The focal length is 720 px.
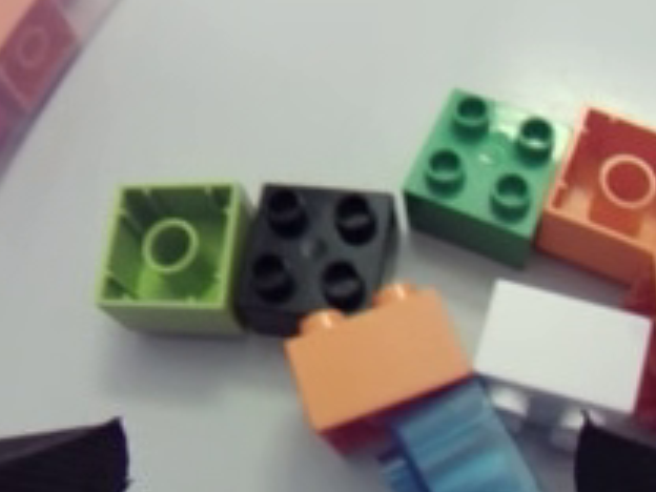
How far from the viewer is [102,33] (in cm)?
22.7

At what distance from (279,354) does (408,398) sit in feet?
0.16

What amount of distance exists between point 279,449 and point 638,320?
0.278 ft

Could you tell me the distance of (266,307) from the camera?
6.11 inches

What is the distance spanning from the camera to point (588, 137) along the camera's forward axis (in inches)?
6.29

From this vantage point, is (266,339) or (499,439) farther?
(266,339)

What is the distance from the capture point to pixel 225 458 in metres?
0.16

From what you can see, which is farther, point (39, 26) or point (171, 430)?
point (39, 26)

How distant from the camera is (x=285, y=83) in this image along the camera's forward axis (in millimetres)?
203

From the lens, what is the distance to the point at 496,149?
0.531 ft

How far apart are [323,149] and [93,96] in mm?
80

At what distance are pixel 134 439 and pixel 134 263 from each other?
0.04m

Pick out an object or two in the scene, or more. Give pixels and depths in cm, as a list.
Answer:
- blue brick (474, 474): 12.2 cm
- lime brick (175, 253): 17.0 cm
- green brick (490, 168): 16.0 cm
- orange brick (373, 357): 13.4 cm

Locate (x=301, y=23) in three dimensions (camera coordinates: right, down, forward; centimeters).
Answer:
(-0.8, -6.8, 21.3)

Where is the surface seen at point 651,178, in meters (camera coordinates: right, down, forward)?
(0.072, -0.015, 0.149)

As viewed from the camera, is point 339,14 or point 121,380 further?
point 339,14

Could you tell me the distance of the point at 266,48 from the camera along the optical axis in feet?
0.69

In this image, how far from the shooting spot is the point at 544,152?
6.17 inches
